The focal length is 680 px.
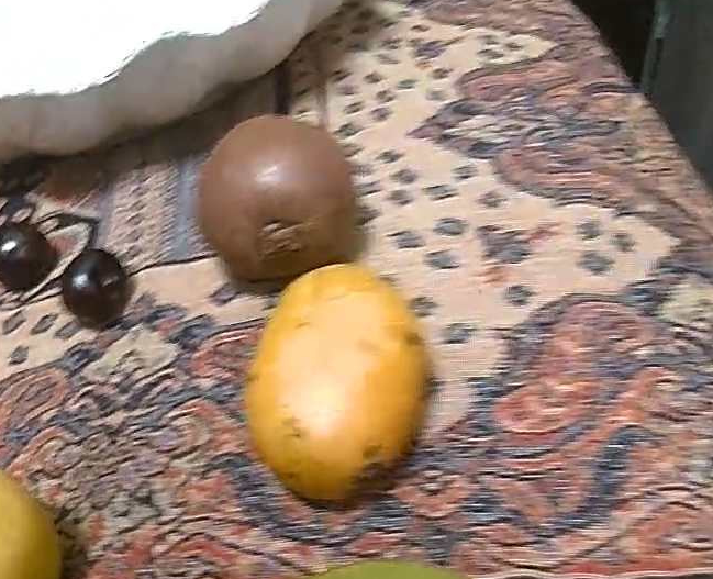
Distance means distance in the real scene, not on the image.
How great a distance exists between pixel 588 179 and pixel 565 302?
6.8 centimetres

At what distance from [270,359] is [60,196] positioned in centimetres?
18.3

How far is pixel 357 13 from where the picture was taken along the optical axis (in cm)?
38.1

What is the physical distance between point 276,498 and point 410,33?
0.271 metres

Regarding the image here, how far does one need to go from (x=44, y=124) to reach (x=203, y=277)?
0.104m

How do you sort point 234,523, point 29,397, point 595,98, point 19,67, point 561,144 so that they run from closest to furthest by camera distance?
point 234,523 → point 29,397 → point 561,144 → point 595,98 → point 19,67

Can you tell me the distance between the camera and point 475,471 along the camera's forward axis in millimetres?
183

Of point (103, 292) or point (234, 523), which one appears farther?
point (103, 292)

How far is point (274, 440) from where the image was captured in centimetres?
16.9

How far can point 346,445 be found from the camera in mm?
164

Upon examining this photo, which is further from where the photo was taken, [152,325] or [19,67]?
[19,67]

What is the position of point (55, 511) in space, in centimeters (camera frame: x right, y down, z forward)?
(-9.6, 6.5, 19.0)

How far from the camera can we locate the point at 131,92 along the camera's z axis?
264 mm

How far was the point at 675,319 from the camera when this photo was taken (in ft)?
0.691

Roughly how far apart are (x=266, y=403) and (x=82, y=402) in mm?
85

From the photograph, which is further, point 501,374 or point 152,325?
point 152,325

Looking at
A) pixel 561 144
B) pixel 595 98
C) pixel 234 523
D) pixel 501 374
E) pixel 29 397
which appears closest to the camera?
pixel 234 523

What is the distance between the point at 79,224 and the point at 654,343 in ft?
0.783

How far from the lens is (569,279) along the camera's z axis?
226 millimetres

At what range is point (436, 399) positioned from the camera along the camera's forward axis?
0.657 ft

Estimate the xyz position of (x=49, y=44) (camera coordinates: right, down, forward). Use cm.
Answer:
(-20.2, -17.4, 40.2)

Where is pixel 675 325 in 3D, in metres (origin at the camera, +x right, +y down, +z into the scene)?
(0.106, 0.008, 0.208)

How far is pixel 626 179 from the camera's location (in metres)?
0.264
